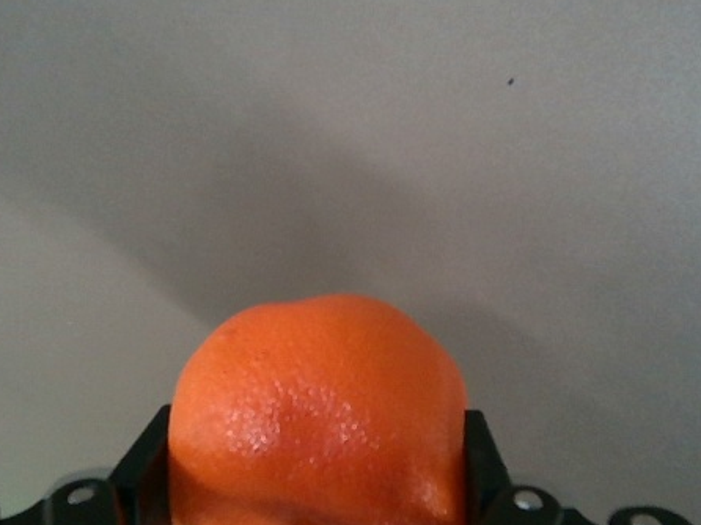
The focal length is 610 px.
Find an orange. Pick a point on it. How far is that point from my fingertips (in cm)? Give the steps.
Where the fingertips would meet: pixel (321, 455), depth ≈ 16.4 cm
Orange: pixel (318, 407), depth ≈ 12.2 cm
Forward = object depth - fingertip depth = 12.2 - 16.4 = -4.2 cm
Right of the fingertips ≈ 0.2 cm
Down from the fingertips ≈ -2.6 cm
Total distance = √(forward² + right² + down²) = √((-4.2)² + 0.2² + (-2.6)²) = 4.9 cm
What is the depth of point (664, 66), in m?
0.18
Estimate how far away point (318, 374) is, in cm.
12.6
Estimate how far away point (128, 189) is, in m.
0.23
